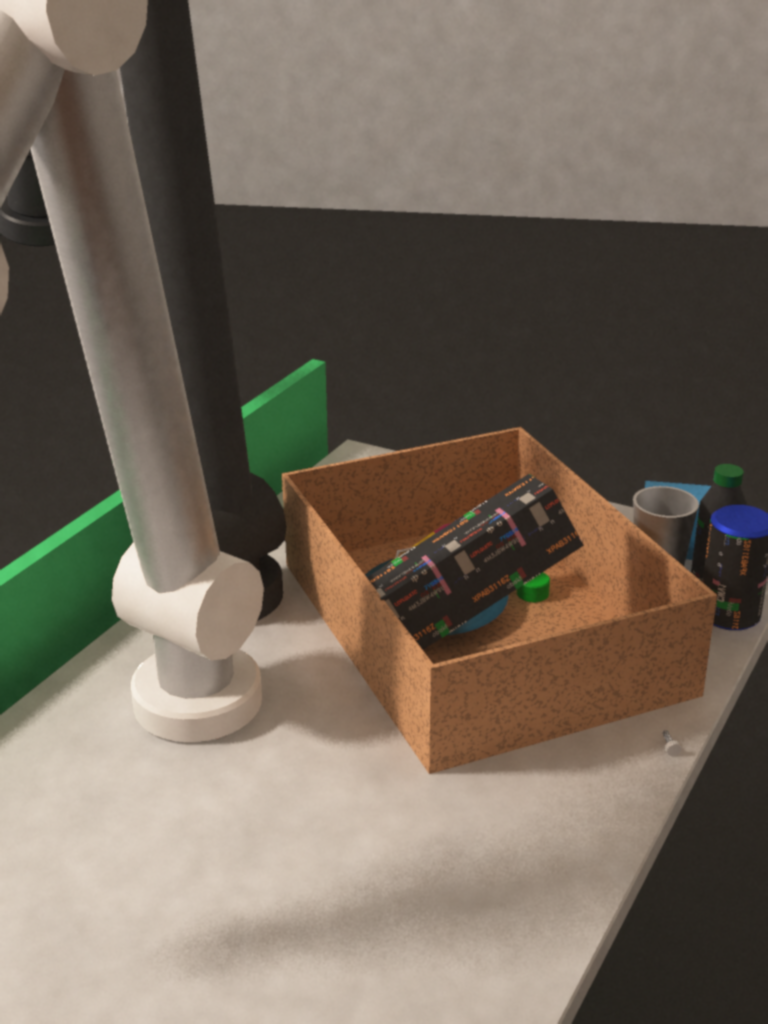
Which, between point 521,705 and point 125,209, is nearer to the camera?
point 125,209

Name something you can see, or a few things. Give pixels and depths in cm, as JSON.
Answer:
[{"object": "cylinder", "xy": [535, 589], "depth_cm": 149.1}, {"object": "bolt", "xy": [671, 744], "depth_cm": 127.1}]

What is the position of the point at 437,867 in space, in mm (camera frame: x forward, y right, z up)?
(1152, 45, -301)

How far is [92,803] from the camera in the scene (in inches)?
48.21

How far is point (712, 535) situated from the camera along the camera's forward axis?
56.07 inches

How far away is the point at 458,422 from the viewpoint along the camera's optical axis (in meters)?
3.40

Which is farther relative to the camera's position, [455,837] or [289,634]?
[289,634]

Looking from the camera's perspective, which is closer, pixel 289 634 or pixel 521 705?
pixel 521 705

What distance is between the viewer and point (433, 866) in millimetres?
1153

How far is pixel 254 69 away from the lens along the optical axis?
15.632ft

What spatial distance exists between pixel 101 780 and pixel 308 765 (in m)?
0.19

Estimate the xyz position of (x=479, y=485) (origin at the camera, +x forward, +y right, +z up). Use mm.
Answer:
(1630, 114, 32)

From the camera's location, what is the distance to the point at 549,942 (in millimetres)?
1080

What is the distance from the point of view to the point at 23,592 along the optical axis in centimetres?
138.7

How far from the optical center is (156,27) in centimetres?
122.1

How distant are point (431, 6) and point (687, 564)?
3479 millimetres

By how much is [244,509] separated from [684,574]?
459mm

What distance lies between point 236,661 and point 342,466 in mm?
292
